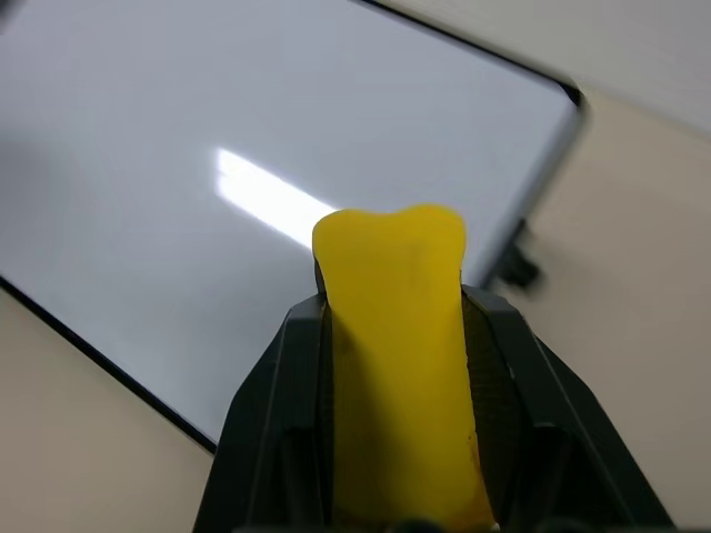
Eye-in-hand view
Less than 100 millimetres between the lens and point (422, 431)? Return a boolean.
True
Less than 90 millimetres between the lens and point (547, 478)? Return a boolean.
True
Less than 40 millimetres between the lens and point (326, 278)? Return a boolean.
False
